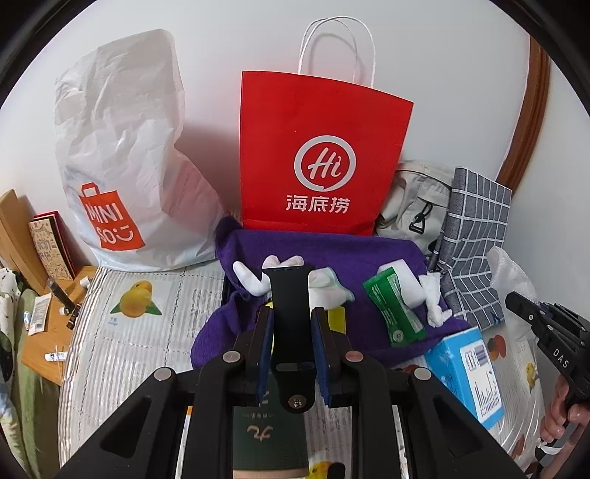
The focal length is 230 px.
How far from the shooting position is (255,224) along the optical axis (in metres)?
0.35

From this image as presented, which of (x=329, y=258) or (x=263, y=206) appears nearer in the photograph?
(x=263, y=206)

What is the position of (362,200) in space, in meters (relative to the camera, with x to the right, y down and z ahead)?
(0.110, -0.086, 0.333)

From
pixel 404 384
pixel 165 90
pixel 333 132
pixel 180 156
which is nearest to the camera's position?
pixel 404 384

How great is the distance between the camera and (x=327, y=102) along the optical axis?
225 mm

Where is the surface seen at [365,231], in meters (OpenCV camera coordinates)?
(0.129, -0.044, 0.381)

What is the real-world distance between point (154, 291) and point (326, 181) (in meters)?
0.30

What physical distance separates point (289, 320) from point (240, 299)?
0.16 m

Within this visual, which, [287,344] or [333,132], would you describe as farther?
[333,132]

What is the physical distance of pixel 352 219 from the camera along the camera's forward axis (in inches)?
14.11

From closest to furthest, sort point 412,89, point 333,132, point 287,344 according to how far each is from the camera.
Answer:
point 287,344 < point 333,132 < point 412,89

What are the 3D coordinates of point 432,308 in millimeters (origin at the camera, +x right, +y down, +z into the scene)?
(213, 79, 288)

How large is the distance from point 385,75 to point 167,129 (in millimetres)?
371

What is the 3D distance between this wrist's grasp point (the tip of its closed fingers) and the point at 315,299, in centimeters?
11.7

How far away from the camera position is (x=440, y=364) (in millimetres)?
230

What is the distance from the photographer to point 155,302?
28.0 centimetres

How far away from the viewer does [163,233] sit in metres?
0.24

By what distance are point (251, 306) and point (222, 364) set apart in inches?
8.76

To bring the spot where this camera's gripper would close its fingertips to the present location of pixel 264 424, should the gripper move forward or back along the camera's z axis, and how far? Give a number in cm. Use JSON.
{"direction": "forward", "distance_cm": 2.2}

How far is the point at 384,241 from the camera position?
1.253 feet

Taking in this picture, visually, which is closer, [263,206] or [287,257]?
[263,206]

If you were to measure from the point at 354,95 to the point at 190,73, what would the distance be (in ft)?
0.87

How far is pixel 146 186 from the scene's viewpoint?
0.623 ft

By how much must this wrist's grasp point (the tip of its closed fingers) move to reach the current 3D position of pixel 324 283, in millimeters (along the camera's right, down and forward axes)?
(40, -3, 135)

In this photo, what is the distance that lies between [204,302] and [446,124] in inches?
23.10

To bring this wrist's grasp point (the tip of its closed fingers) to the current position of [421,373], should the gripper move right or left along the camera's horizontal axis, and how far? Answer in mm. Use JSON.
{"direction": "right", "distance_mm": 45}

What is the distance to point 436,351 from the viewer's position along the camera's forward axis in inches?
9.57
